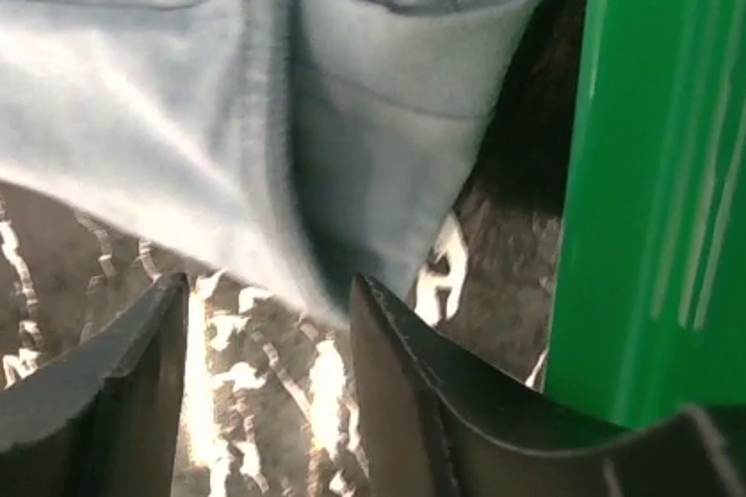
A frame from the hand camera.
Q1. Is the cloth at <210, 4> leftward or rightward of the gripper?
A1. left

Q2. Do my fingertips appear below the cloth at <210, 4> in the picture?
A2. yes

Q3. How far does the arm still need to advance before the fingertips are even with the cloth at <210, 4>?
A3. 0.065 m

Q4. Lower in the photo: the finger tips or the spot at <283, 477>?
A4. the spot at <283, 477>

